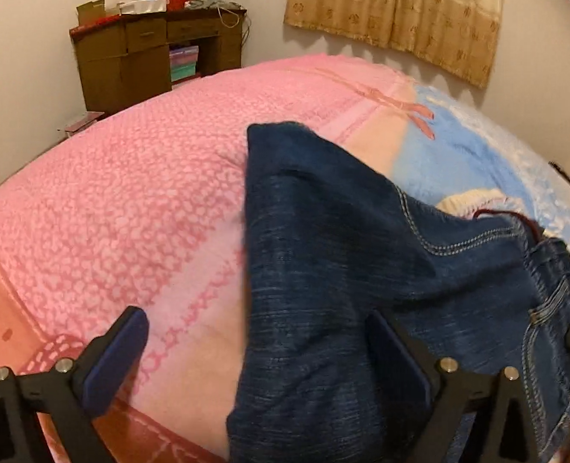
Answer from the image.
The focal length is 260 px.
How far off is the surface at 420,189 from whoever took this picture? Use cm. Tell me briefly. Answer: Roughly 21.3 cm.
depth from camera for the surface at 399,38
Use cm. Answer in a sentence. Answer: I'd estimate 126.5 cm.
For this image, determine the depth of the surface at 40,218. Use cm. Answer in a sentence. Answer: It's 10.8 cm away.
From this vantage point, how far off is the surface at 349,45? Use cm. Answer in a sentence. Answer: The depth is 150.5 cm.
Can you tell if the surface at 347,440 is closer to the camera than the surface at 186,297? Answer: Yes
